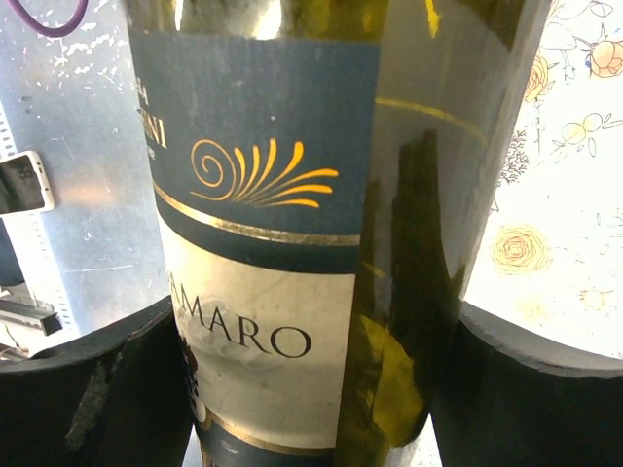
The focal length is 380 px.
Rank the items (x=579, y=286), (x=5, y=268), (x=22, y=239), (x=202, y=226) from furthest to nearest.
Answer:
(x=5, y=268) > (x=22, y=239) > (x=579, y=286) > (x=202, y=226)

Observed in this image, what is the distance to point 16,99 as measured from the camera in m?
0.49

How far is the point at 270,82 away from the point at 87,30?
449 mm

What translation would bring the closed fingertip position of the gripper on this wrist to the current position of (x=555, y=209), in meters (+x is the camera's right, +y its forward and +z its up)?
(0.149, 0.082, 0.036)

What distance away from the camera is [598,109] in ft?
0.68

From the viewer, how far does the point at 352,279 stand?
0.06 m

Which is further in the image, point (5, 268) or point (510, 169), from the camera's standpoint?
point (5, 268)

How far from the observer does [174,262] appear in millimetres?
75

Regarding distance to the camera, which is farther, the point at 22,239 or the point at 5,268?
the point at 5,268

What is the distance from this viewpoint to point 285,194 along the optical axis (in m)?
0.06

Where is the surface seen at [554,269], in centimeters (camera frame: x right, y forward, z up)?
(15.2, 24.1, -2.1)

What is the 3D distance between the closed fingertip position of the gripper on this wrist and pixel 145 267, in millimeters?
364

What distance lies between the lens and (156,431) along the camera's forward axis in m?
0.08

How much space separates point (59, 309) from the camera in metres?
0.60

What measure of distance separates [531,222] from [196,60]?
0.24m

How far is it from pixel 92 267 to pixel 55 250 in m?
0.09

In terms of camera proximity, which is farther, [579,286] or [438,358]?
[579,286]

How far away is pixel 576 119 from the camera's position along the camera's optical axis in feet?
0.70

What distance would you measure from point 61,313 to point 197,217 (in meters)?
0.68

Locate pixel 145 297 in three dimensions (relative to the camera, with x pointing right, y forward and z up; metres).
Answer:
(-0.210, 0.470, -0.074)

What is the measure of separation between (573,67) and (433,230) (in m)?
0.21

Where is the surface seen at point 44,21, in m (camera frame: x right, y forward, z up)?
(-0.299, 0.417, 0.238)

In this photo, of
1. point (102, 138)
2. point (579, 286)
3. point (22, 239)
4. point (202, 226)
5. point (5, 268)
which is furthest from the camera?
point (5, 268)

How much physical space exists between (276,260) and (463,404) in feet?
0.16

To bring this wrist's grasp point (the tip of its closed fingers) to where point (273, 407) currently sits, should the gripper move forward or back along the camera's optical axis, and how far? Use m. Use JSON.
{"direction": "back", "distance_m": 0.072}

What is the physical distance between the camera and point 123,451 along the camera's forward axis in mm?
68

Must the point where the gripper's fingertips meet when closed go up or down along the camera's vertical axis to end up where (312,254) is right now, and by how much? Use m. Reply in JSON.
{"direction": "up", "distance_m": 0.017}
